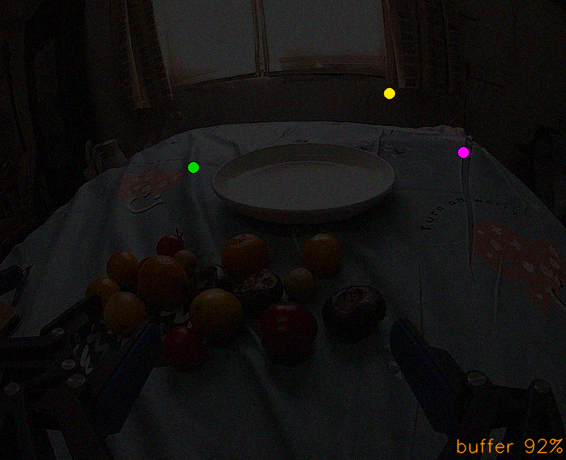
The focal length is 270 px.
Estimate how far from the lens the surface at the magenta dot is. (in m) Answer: 0.448 metres from the camera.
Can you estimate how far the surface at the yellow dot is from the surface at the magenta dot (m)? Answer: roughly 0.724 metres
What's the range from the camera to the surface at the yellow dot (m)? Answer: The surface at the yellow dot sits about 1.019 metres away.
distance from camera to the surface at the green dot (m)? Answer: Looks like 0.454 metres.
